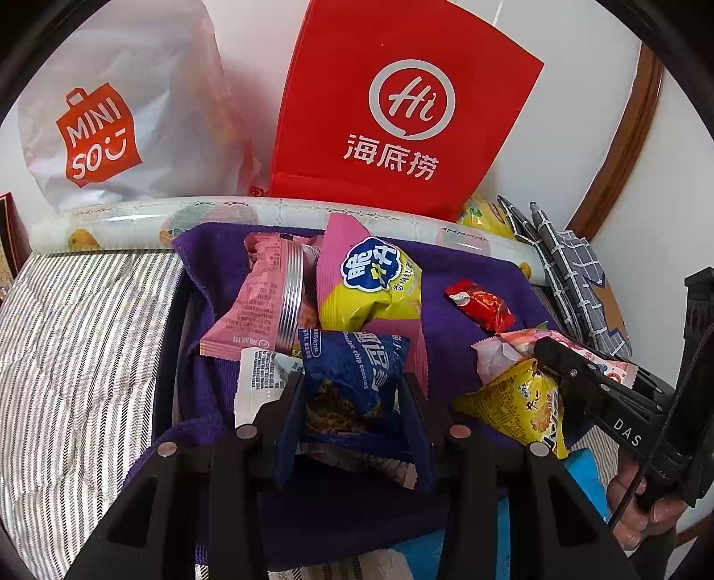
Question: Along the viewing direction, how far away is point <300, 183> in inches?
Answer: About 9.6 in from the camera.

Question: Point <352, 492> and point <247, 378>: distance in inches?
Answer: They're about 3.2 in apart.

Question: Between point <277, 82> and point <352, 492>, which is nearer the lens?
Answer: Point <352, 492> is nearer the lens.

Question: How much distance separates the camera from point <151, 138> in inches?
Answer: 5.4 in from the camera.

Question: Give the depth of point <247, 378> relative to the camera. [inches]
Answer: About 5.0 in from the camera.

